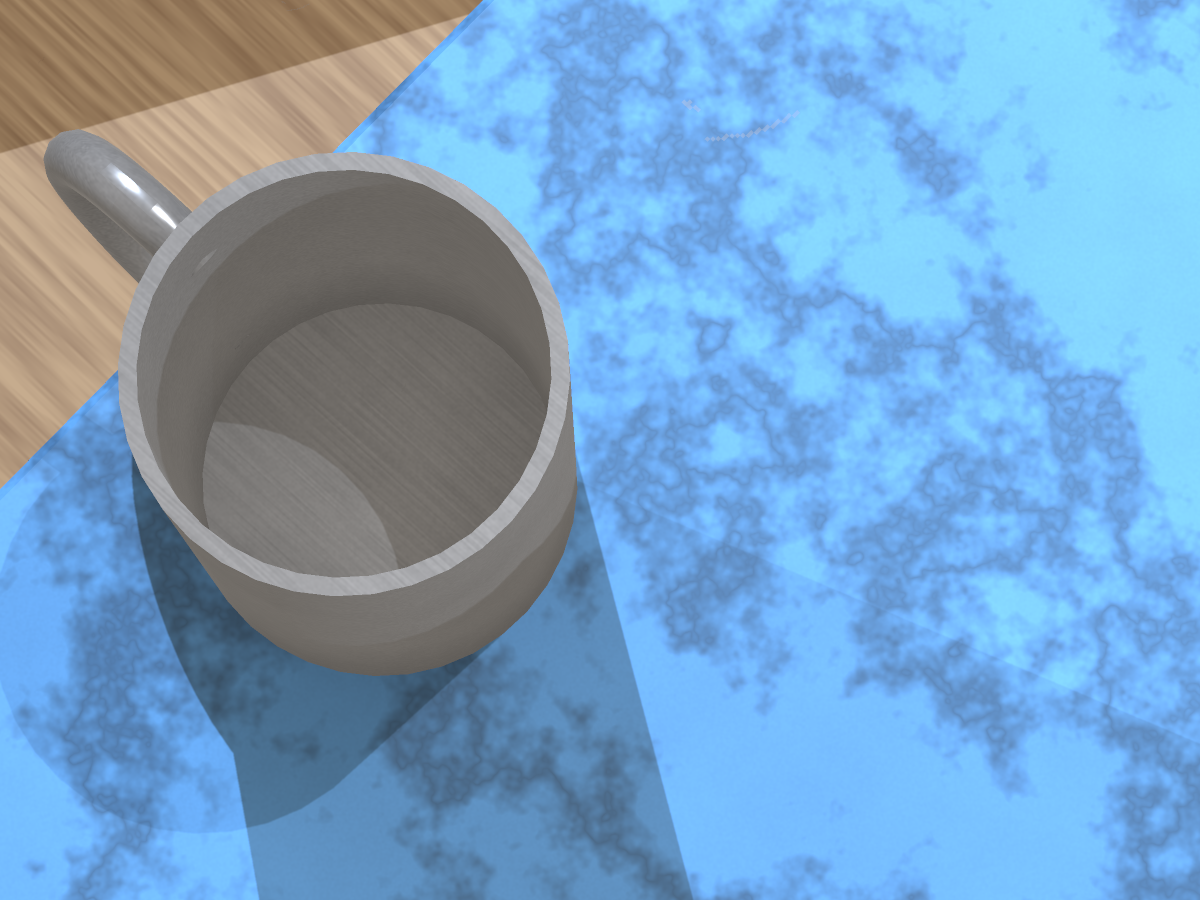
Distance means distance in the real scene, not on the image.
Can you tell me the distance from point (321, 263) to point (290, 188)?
58 mm

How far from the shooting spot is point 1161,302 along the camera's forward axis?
76.8 cm

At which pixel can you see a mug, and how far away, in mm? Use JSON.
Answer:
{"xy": [342, 397], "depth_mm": 761}

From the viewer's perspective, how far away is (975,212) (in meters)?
0.771

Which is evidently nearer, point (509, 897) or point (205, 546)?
point (205, 546)

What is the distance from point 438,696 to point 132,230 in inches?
4.87

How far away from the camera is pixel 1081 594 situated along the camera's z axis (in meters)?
0.758

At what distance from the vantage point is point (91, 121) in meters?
1.742

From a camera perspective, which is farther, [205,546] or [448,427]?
[448,427]

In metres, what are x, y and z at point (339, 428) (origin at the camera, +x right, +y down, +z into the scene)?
(-0.049, -0.004, 0.760)

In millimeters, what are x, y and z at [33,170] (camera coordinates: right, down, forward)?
(-241, -119, 1739)

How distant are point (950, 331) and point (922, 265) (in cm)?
1.4

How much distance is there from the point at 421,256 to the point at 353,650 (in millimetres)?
70

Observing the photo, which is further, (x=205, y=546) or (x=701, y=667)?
(x=701, y=667)

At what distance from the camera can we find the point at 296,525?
29.81 inches

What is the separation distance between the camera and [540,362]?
71.8cm

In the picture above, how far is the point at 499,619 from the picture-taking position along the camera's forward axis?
0.737 metres

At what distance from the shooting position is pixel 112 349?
67.93 inches
